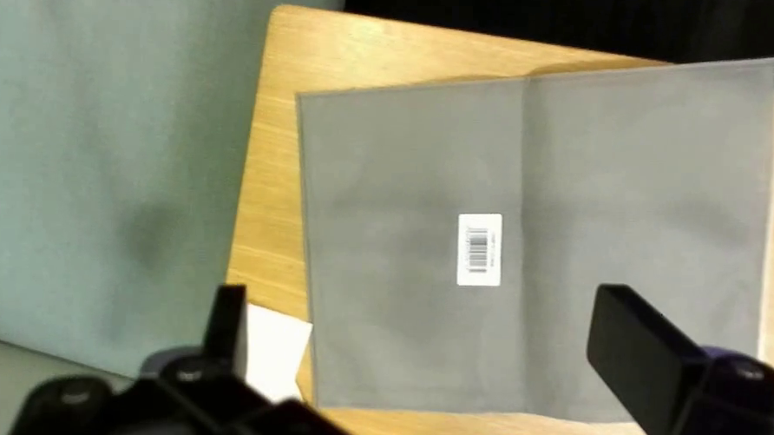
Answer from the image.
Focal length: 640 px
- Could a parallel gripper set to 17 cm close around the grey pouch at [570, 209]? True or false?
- false
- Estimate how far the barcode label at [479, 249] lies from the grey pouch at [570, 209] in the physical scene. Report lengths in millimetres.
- 73 mm
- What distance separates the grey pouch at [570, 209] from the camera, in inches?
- 18.9 in
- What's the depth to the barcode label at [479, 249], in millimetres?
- 497 mm
